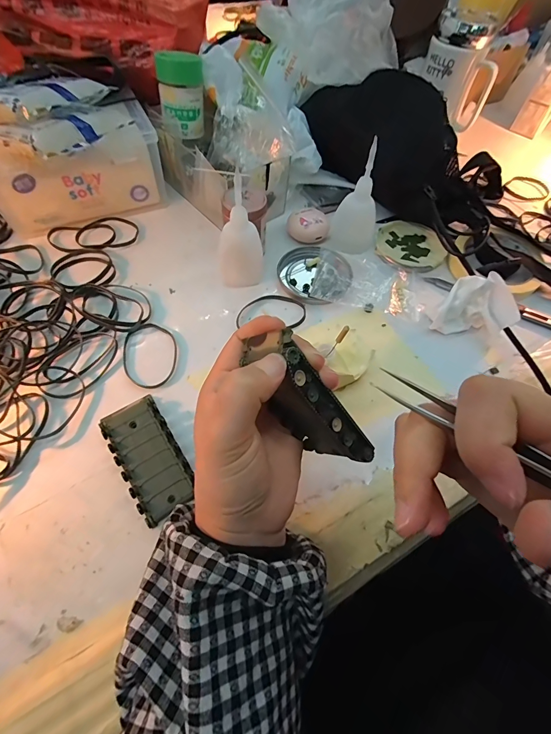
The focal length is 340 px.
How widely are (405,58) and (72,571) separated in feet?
2.436

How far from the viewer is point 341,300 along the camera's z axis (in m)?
0.351

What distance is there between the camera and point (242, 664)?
16.0 cm

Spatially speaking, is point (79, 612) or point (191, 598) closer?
point (191, 598)

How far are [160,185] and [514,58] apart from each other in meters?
0.662

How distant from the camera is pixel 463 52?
44.8 cm

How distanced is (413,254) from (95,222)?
0.373 metres

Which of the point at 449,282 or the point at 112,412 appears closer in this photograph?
the point at 112,412

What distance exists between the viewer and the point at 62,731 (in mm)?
183

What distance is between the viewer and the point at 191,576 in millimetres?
153

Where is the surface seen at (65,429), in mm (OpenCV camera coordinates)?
(-167, 50, 274)

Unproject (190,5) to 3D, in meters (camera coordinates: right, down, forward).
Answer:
(-0.099, -0.423, 0.403)

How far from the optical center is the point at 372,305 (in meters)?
0.350

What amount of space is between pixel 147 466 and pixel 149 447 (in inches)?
0.58

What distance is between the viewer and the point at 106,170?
0.369 m

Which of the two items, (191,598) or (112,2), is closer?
(191,598)

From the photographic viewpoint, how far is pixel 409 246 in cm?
41.1

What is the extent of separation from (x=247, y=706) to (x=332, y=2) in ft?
1.830

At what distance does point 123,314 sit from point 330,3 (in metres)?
0.375

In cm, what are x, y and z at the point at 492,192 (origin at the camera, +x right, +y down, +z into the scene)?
(29.4, -23.6, 46.6)

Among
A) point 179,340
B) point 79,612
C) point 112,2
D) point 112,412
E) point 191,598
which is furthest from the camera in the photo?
point 112,2

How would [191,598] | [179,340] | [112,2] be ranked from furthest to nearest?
[112,2], [179,340], [191,598]

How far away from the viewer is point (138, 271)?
0.370 metres
